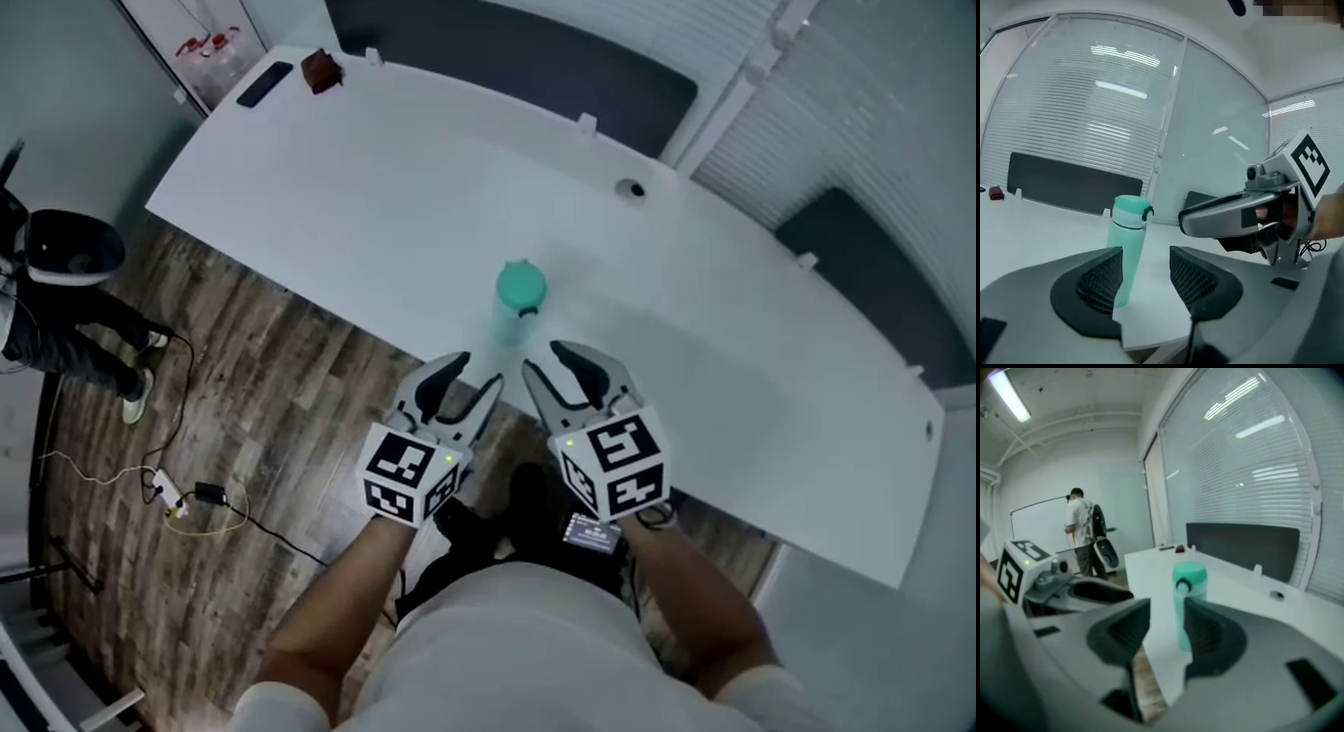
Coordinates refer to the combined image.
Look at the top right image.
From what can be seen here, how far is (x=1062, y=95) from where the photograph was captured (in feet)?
1.645

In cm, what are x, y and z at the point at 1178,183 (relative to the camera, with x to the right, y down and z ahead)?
(11.0, 1.0, 79.0)

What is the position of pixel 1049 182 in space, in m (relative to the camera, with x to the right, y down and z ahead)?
(-0.594, -0.009, 0.489)

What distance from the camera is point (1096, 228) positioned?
46.5 cm

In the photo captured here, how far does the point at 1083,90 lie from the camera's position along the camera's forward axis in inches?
21.46

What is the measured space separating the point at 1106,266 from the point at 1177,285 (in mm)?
59

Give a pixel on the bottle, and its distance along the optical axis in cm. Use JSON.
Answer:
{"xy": [1128, 235], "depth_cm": 16.2}

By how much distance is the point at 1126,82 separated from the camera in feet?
2.083

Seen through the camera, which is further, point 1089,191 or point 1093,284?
point 1089,191

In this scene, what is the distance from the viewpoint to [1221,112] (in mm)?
901

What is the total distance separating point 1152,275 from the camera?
0.960 ft

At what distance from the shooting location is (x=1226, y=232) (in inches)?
3.89

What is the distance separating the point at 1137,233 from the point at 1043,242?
1.164 ft

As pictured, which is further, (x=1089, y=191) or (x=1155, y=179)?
(x=1155, y=179)

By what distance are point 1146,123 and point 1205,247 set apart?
764 millimetres

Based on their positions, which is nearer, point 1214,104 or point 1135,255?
point 1135,255

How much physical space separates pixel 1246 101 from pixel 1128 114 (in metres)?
1.231

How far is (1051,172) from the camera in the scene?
0.491m
